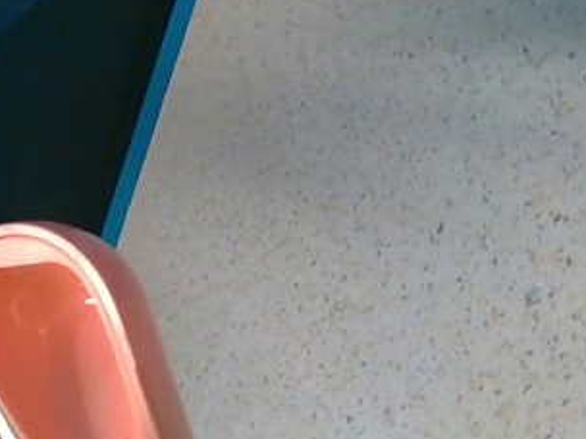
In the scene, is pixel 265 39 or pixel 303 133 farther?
pixel 265 39

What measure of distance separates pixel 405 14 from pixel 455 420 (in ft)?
0.737

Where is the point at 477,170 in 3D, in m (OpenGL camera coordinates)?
(0.082, 0.022, -0.358)

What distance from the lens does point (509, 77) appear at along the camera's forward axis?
0.357 metres

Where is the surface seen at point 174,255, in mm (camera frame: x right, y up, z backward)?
(-95, -28, -593)

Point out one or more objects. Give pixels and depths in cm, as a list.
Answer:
- book [87, 41]: 72.4 cm

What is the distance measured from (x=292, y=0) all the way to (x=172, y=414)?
498 mm

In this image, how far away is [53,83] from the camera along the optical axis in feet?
2.348

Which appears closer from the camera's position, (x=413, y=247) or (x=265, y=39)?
(x=413, y=247)

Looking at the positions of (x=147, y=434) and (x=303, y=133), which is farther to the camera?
(x=303, y=133)

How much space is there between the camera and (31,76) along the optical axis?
70.4cm

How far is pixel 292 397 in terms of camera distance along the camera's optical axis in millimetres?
422

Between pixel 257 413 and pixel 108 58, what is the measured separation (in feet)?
1.420

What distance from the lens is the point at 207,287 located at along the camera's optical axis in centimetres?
53.4

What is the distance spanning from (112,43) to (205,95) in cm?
17.2

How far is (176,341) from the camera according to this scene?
1.810 ft

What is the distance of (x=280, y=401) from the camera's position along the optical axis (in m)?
0.431

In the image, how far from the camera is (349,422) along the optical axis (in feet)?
1.243
